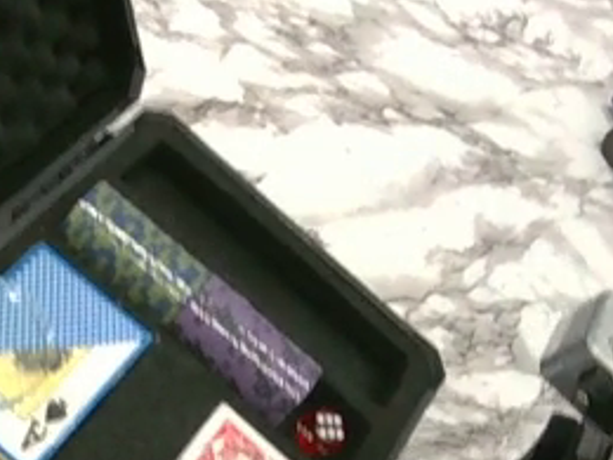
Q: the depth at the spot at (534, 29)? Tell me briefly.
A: In camera coordinates, the spot at (534, 29) has a depth of 82.4 cm.
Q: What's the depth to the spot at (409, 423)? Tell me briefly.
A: Measured from the camera, the spot at (409, 423) is 46.1 cm away.
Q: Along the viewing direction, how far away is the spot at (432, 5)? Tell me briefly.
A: The distance between the lens and the spot at (432, 5) is 76.8 cm.
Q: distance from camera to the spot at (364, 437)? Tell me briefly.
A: The estimated depth of the spot at (364, 437) from the camera is 44.3 cm.
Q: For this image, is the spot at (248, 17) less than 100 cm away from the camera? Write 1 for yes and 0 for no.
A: 1
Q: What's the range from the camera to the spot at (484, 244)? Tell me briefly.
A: In camera coordinates, the spot at (484, 244) has a depth of 65.1 cm.
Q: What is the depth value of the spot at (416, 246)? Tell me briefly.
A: Seen from the camera, the spot at (416, 246) lies at a depth of 61.5 cm.
